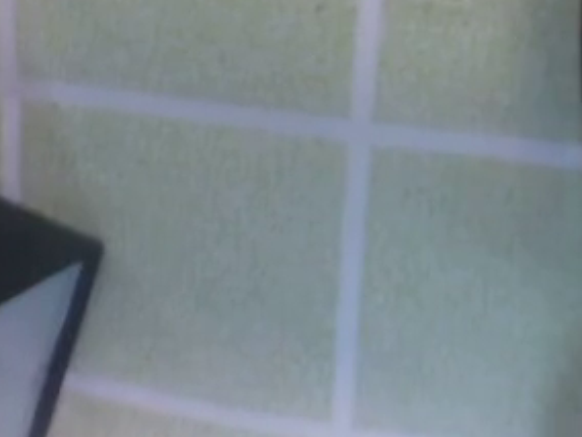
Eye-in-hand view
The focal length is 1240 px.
Prompt: camera to the spot at pixel (308, 40) distance pls
(A) 151 millimeters
(B) 81 millimeters
(C) 44 millimeters
Response: (A)

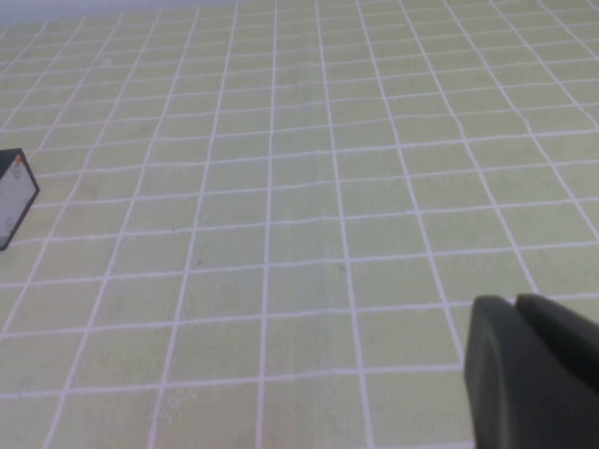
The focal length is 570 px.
Prompt: camera to the spot at pixel (289, 147) distance pls
(A) 2384 millimeters
(B) 1383 millimeters
(C) 803 millimeters
(D) 466 millimeters
Response: (D)

